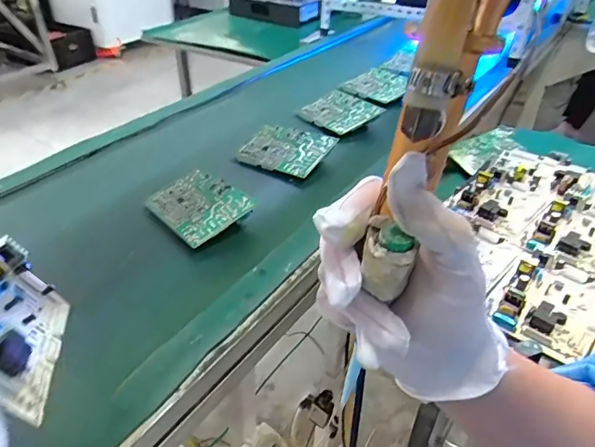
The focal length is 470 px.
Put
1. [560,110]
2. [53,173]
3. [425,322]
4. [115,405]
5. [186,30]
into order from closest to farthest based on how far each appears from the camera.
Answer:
[425,322] → [115,405] → [53,173] → [186,30] → [560,110]

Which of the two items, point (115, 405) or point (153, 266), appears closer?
point (115, 405)

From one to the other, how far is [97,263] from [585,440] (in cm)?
51.5

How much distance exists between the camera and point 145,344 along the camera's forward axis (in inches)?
23.41

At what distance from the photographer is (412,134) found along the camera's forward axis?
7.50 inches

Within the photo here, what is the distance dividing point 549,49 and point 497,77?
0.361m

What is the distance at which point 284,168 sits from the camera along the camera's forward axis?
682 mm

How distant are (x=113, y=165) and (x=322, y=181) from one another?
0.360 metres

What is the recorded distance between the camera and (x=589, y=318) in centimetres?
49.1

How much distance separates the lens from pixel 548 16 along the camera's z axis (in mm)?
1132

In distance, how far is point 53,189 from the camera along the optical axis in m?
0.696

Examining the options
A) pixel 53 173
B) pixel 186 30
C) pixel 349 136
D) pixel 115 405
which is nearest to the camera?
pixel 115 405

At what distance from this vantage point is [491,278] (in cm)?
53.6

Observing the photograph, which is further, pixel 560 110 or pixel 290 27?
pixel 560 110

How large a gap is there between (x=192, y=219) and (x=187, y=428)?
0.247m

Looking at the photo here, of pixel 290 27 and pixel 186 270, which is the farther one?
pixel 290 27

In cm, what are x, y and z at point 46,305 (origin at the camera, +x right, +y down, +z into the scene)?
(-22.6, 7.4, 41.3)

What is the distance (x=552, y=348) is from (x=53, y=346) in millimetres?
458

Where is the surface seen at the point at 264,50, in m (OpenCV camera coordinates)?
(-0.114, -0.594, 1.637)

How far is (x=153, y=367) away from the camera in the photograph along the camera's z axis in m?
0.412

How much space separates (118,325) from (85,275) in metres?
0.075

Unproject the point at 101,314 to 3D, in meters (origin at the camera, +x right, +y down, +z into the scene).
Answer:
(-0.249, 0.116, 0.585)

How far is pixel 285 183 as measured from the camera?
2.233ft
